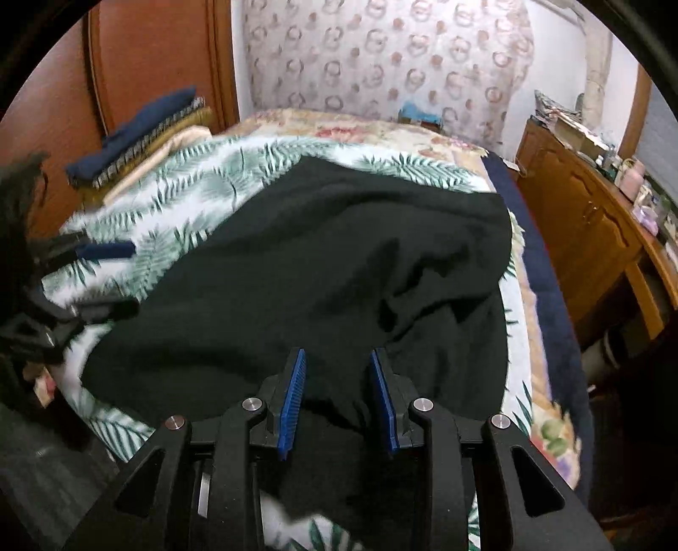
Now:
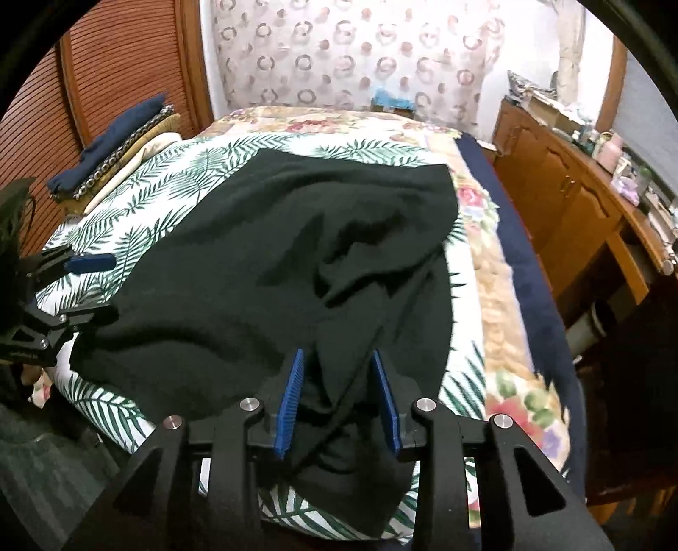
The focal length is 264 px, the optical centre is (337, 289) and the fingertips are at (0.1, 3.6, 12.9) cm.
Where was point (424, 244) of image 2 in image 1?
[486, 282]
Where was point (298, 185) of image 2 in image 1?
[352, 202]
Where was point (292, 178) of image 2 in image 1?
[344, 194]
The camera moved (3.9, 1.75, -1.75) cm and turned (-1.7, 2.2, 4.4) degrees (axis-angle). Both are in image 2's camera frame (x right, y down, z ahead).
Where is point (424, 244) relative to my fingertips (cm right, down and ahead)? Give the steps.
Same point in image 1: (486, 282)
Lens distortion: too large to triangulate
Depth ≈ 20.9 cm
Right of the camera ≈ 7.3 cm
Down from the camera ≈ -3.7 cm
From the fingertips = (right, down, depth) − fingertips = (7.3, -3.7, 20.9) − (0.1, 3.6, 12.9) = (7.2, -7.3, 8.0) cm
Between the fingers? no
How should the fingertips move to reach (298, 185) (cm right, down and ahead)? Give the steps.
Same point in image 1: (352, 202)
Lens distortion: too large to triangulate
Depth ≈ 23.7 cm
Right of the camera ≈ -3.7 cm
Down from the camera ≈ -10.0 cm
From the fingertips = (right, down, depth) − fingertips = (-3.7, -10.0, 23.7) − (0.1, 3.6, 12.9) = (-3.8, -13.6, 10.8) cm
Between the fingers? no
